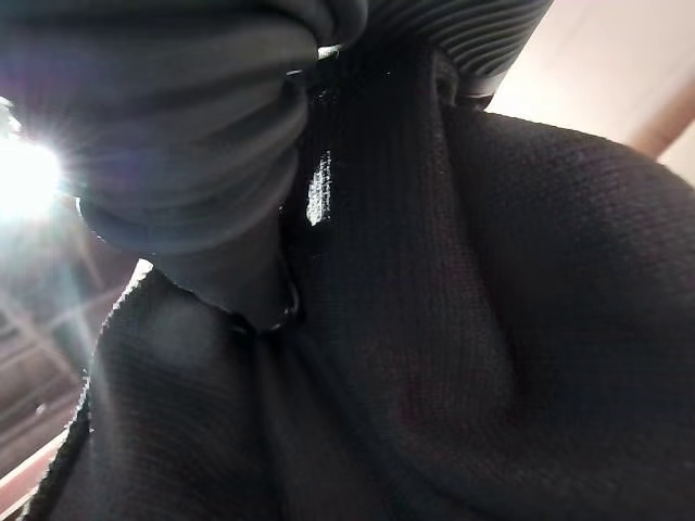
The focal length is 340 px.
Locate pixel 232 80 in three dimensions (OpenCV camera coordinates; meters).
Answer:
(-0.015, -0.029, 0.051)

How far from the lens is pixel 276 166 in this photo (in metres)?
0.066

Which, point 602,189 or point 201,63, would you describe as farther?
point 602,189

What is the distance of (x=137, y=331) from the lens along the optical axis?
7.3 cm

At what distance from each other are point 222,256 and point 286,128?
27 millimetres

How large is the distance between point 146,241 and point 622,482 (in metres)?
0.092

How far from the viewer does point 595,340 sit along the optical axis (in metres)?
0.064

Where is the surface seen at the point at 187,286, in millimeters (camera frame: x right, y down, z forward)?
(-31, 2, 73)

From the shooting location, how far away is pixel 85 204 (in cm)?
6.6

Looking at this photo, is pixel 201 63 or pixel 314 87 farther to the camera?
pixel 314 87

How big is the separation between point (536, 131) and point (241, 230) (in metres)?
0.064

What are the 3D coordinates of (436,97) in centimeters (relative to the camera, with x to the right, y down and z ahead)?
(2.2, -3.8, 7.3)

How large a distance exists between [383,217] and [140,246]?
47mm

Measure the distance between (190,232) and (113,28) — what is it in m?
0.031

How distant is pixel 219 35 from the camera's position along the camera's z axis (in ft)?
0.152

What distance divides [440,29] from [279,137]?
44mm

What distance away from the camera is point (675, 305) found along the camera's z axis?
6.1 centimetres

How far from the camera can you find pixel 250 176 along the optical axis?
0.062 metres

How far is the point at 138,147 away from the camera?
0.055m

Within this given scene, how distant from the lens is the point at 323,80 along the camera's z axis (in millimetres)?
80
